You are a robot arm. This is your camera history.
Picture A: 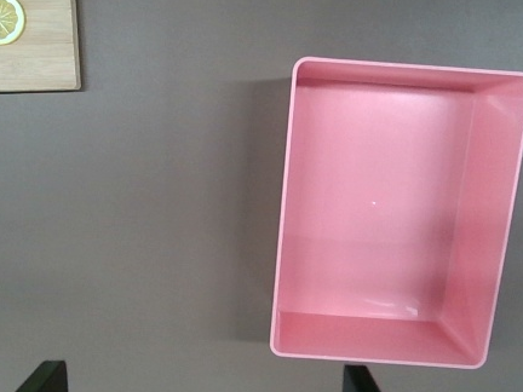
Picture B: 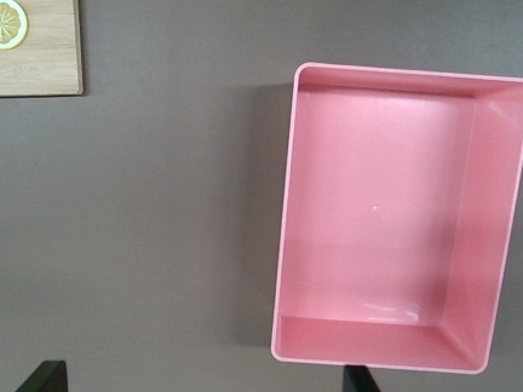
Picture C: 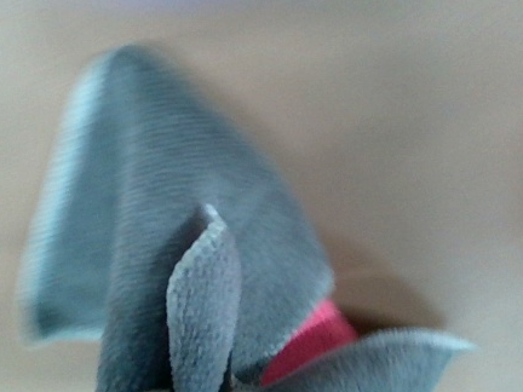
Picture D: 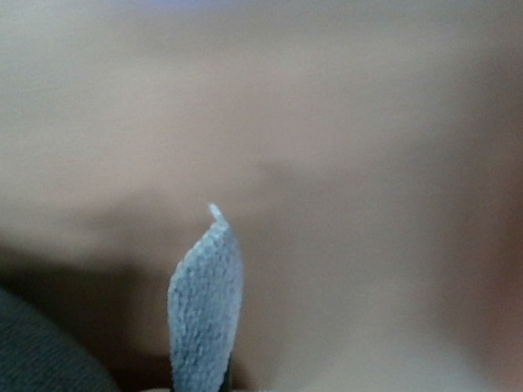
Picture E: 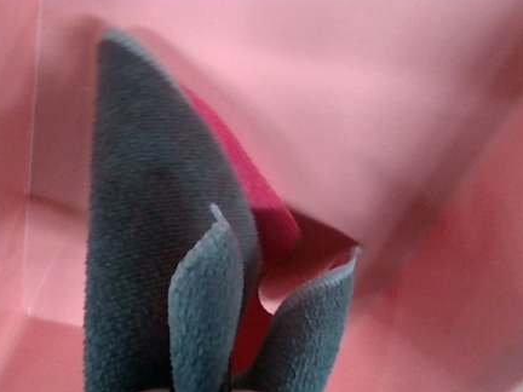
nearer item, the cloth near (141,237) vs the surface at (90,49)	the cloth near (141,237)
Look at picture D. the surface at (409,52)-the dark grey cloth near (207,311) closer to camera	the dark grey cloth near (207,311)
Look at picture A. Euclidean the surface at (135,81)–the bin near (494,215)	0.443 meters
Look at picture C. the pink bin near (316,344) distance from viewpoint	0.208 meters
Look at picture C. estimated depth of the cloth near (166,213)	0.153 meters
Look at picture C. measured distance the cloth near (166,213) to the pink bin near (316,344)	0.098 meters
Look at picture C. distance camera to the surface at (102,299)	0.193 meters
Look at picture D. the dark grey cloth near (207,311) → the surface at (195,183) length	0.073 meters
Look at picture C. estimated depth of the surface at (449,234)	0.229 meters
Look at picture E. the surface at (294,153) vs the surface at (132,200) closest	the surface at (132,200)
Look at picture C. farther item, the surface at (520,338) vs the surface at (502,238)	the surface at (520,338)
